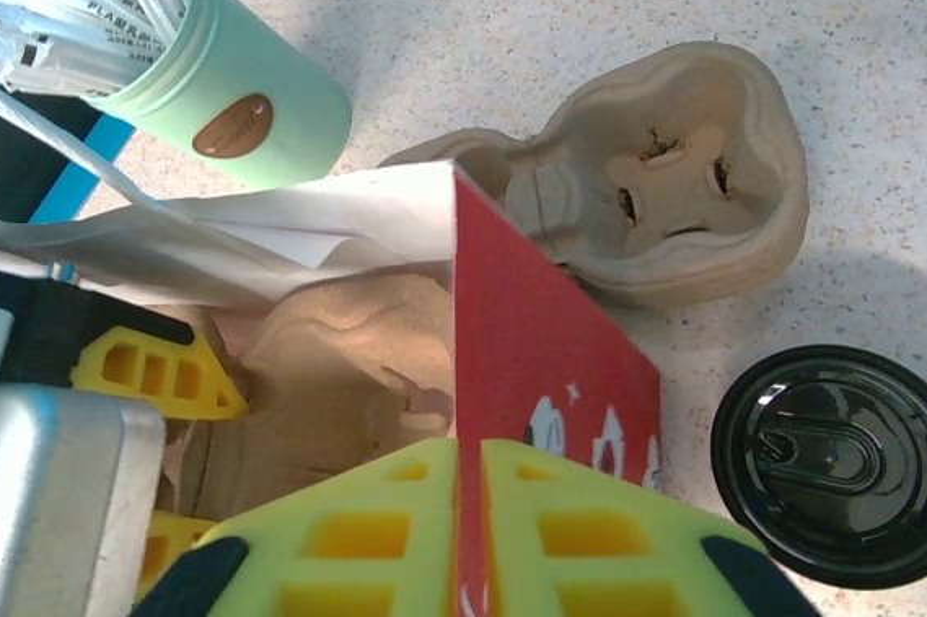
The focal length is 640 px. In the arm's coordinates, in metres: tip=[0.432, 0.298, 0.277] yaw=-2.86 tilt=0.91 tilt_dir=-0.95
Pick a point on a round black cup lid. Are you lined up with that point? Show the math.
Round black cup lid: at (843, 461)
Spot straight below the gripper: (676, 477)
Offset right in the picture ≈ 0.070 m
Offset up in the picture ≈ 0.005 m
Picture right, in the arm's axes = (cos(yaw), sin(yaw)) = (cos(-2.86), sin(-2.86)) = (-0.961, -0.278)
Picture up, in the arm's axes = (-sin(yaw), cos(yaw)) = (0.278, -0.961)
Move = offset right · picture right + offset up · picture up = 0.070 · (-0.961, -0.278) + 0.005 · (0.278, -0.961) = (-0.066, -0.024) m
Target = tip + move = (0.432, 0.298) + (-0.066, -0.024) = (0.366, 0.274) m
Length of the move = √((-0.066)² + (-0.024)²) = 0.070 m
Lined up (within 0.02 m)? 0.070 ≥ 0.02, so no
